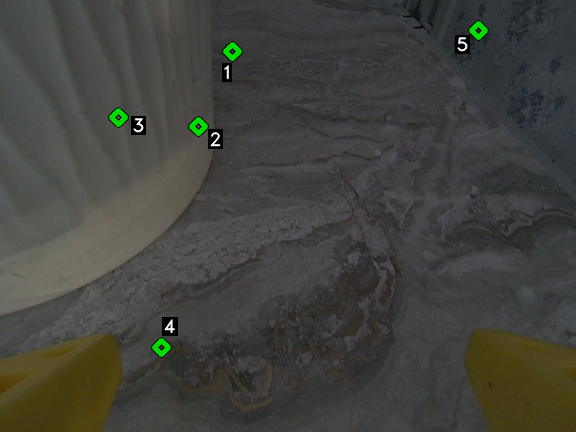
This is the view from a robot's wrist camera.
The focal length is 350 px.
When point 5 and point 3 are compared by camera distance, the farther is point 5.
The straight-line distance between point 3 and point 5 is 40.8 centimetres.
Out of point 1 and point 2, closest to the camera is point 2.
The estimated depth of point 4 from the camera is 14.5 centimetres.
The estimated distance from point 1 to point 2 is 16.8 centimetres.
